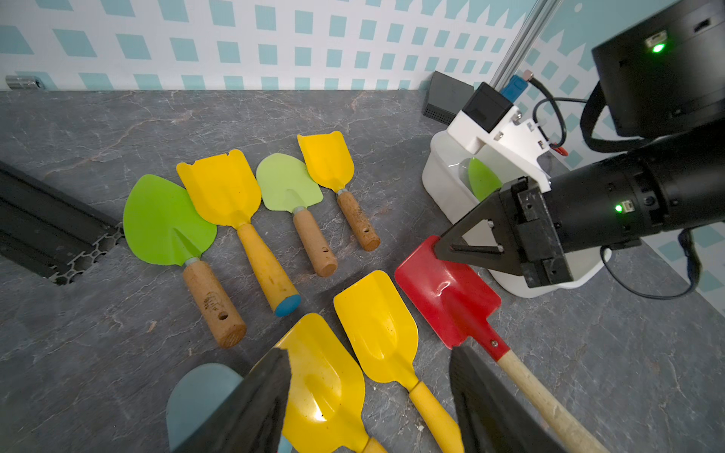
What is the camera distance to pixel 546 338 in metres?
0.30

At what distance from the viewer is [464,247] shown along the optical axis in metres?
0.24

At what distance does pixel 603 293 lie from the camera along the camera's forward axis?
0.36 metres

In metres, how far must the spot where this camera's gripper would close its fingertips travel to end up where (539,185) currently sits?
0.16

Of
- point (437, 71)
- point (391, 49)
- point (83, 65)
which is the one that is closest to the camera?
point (83, 65)

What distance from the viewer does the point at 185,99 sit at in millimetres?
378

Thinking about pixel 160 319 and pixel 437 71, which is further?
pixel 437 71

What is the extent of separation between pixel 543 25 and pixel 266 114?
679mm

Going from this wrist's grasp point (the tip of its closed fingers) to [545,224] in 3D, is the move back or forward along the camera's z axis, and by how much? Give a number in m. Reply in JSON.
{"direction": "forward", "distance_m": 0.076}

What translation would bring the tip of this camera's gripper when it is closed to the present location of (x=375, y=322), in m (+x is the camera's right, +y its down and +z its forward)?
(0.009, 0.046, 0.155)

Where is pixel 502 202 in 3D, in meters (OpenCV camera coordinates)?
(0.107, -0.012, 0.199)

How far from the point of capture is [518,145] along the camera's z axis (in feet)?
0.66

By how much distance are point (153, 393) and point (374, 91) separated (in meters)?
0.53

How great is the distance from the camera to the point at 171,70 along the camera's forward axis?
1.302ft

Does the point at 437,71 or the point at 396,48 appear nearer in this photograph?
the point at 396,48

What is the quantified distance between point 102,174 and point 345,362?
0.32m

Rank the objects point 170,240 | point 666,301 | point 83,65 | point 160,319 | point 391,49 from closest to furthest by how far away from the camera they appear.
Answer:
1. point 160,319
2. point 170,240
3. point 83,65
4. point 666,301
5. point 391,49

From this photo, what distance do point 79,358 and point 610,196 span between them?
395 mm

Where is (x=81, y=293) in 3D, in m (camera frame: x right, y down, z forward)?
(-0.241, 0.059, 0.215)

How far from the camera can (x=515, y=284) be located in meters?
0.31

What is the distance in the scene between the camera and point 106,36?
341 mm

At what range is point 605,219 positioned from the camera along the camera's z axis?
169mm

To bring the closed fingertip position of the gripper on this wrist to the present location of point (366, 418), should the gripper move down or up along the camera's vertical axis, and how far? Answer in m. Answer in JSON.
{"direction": "down", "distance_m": 0.108}

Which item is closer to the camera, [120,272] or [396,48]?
[120,272]

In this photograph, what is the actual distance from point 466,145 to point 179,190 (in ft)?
0.97

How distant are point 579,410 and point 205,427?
1.164 ft

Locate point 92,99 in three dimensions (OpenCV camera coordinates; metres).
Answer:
(-0.362, -0.147, 0.335)
